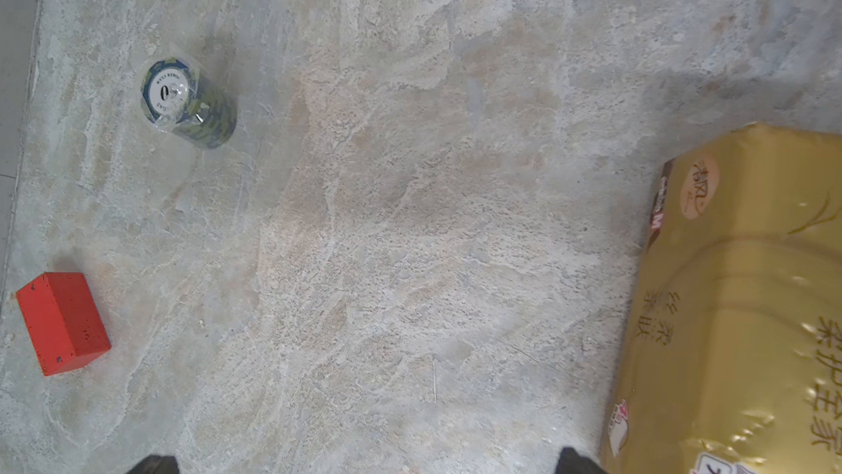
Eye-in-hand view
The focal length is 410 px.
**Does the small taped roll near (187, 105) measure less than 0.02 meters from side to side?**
No.

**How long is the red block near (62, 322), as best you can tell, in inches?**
2.4 inches.

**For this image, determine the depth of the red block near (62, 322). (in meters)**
0.260 meters.

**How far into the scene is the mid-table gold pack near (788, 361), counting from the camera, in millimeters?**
144 millimeters.

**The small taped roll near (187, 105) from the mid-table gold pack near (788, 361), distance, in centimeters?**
29.0 centimeters.

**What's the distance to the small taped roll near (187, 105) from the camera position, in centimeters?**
23.4 centimeters.

